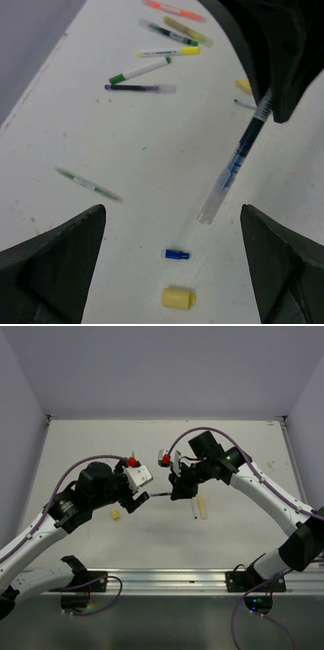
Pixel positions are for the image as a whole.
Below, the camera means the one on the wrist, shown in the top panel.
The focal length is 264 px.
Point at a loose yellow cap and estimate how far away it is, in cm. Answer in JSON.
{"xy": [177, 298], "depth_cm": 35.3}
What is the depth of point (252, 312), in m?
0.341
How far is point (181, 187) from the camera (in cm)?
41.2
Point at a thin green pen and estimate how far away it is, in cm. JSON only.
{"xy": [89, 184], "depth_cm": 45.4}
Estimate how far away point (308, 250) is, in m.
0.083
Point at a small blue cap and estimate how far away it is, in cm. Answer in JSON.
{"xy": [175, 254], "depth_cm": 37.4}
